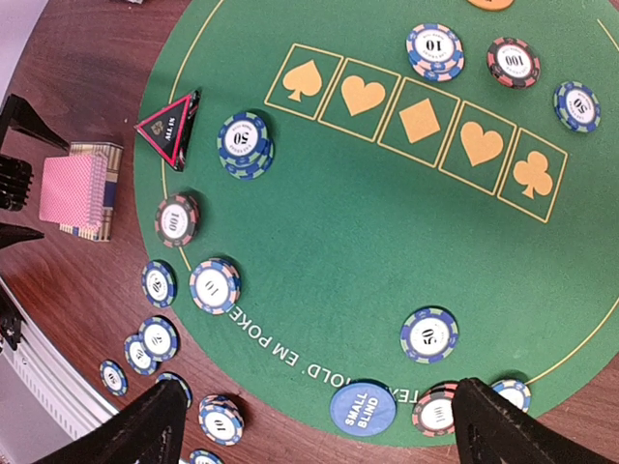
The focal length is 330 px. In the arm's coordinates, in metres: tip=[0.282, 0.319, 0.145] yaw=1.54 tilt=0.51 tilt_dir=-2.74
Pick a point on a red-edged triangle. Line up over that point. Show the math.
Red-edged triangle: at (166, 130)
Spot straight below the gripper: (362, 317)
Offset right in the picture ≈ -0.151 m
Offset up in the picture ≈ 0.144 m
Picture right, in the arm's axes = (cos(yaw), sin(yaw)) = (cos(1.54), sin(1.54)) = (0.031, 1.000)
Picture up, in the arm's axes = (-sin(yaw), cos(yaw)) = (-1.000, 0.031)
Move = offset right * picture right + offset up * picture up = -0.151 * (0.031, 1.000) + 0.144 * (-1.000, 0.031) = (-0.149, -0.147) m
New position = tip + move = (0.282, 0.319) + (-0.149, -0.147) = (0.133, 0.172) m
Length of the move = sqrt((-0.149)^2 + (-0.147)^2) = 0.209 m
Lined up already (within 0.02 m)? 0.209 >= 0.02, so no
